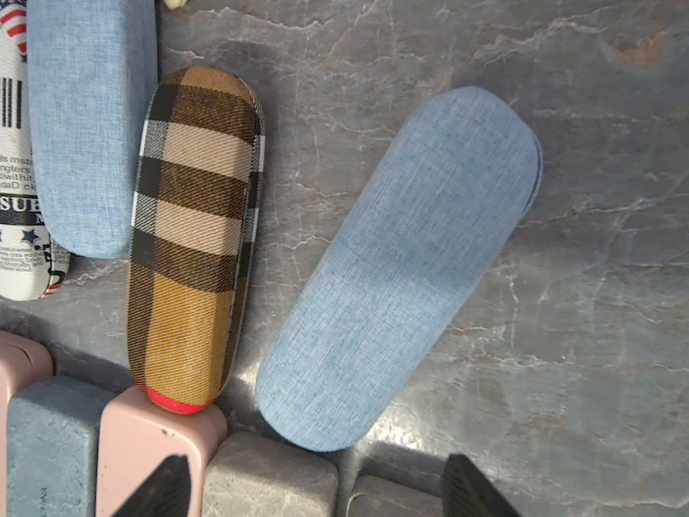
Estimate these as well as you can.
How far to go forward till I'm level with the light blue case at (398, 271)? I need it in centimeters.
7.4 cm
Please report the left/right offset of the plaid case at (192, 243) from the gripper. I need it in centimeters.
left by 5.4 cm
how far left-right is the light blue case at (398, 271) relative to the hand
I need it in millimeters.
right by 35 mm
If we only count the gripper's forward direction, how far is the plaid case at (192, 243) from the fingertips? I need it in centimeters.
9.2 cm
